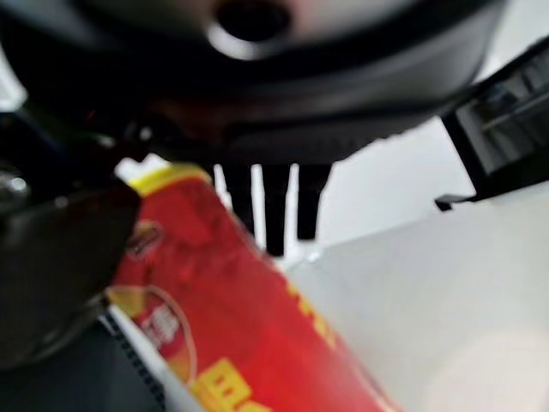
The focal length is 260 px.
Operator: Tell me how far it is between point (52,319) and point (266,151).
A: 16.5 cm
B: 7.7 cm
C: 5.3 cm
D: 11.3 cm
Robot: B
Operator: What's the length of the vector from point (84,278) to point (189,360)?
A: 10.2 cm
B: 1.9 cm
C: 5.8 cm
D: 3.3 cm
Robot: C
Operator: Find the distance between point (266,151) and the camera.
A: 7.2 cm
B: 4.7 cm
C: 11.0 cm
Robot: A
Operator: the depth at point (280,162)?
A: 13.4 cm
B: 8.1 cm
Robot: B
Operator: Could you tell me how far apart point (493,33) and point (280,162) really are?
A: 15.9 cm
B: 9.2 cm
C: 5.3 cm
Robot: C
Operator: Is point (189,360) at a shallower depth than point (493,33)?
A: Yes
B: No
Robot: B
Operator: What is the depth value of point (84,278)?
A: 7.5 cm
B: 3.8 cm
C: 14.9 cm
D: 29.6 cm
Robot: A
